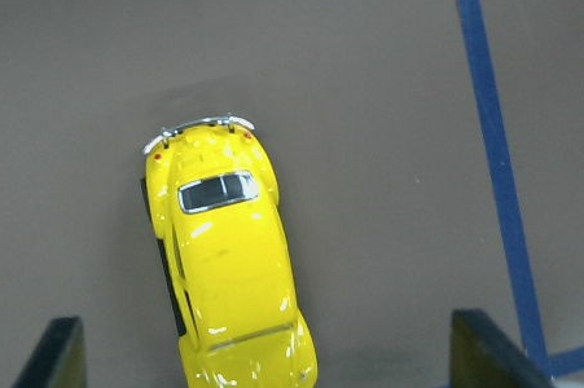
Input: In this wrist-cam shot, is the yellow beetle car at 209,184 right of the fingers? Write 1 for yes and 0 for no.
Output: 0
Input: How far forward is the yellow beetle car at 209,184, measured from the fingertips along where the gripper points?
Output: 4.6 cm
